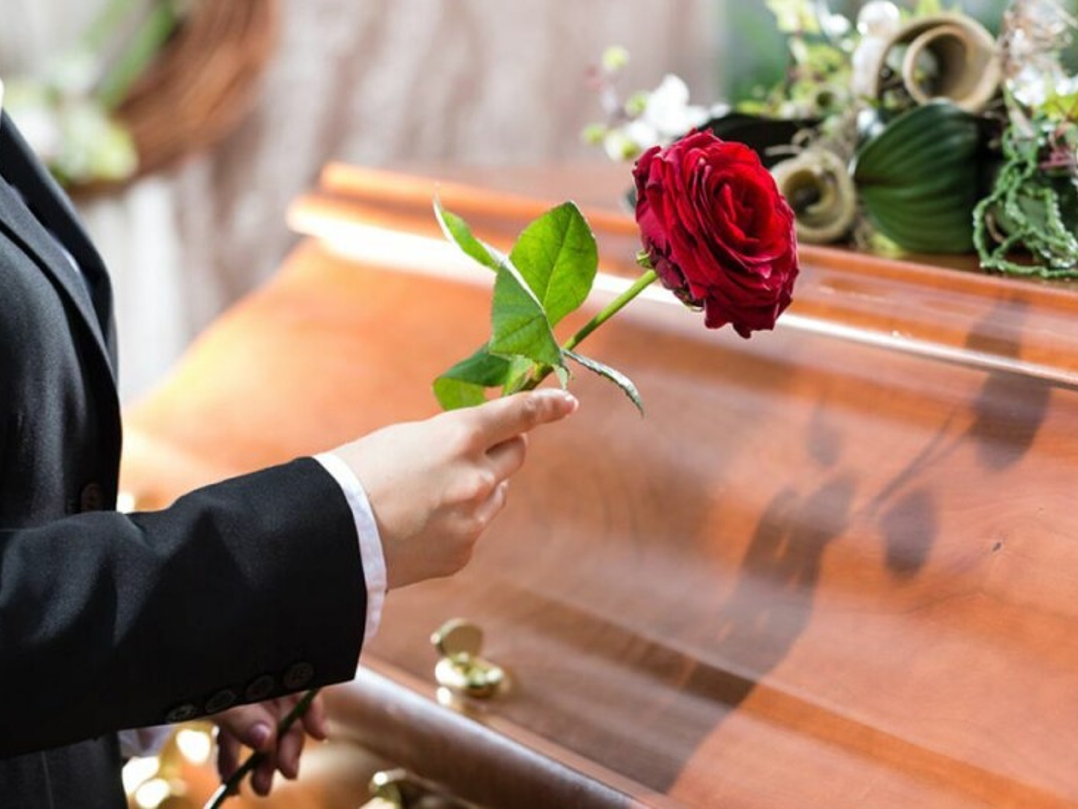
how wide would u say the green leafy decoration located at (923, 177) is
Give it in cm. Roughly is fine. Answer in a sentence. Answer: For the green leafy decoration located at (923, 177), the width is 9 cm.
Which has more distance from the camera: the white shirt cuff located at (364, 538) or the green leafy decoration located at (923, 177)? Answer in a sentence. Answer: Of the green leafy decoration located at (923, 177) and the white shirt cuff located at (364, 538), the one sitting further away is the green leafy decoration.
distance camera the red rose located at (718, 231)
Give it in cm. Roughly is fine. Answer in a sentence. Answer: The distance between the lens and the red rose located at (718, 231) is 109 cm.
